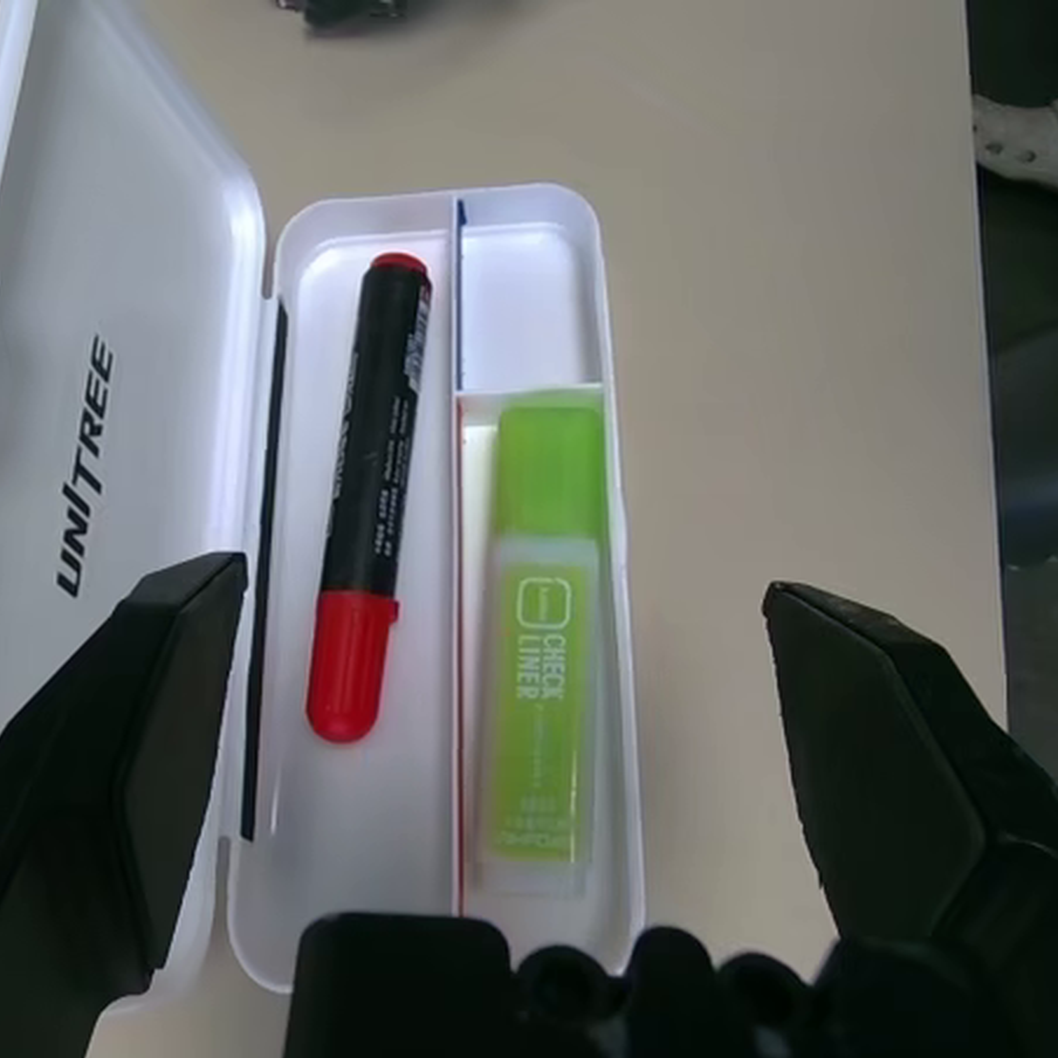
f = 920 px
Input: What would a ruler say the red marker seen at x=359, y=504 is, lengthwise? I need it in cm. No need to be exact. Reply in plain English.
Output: The overall length of the red marker seen at x=359, y=504 works out to 12 cm.
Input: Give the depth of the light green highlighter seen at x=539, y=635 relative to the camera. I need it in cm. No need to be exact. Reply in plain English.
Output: The camera is separated from the light green highlighter seen at x=539, y=635 by 20 cm.
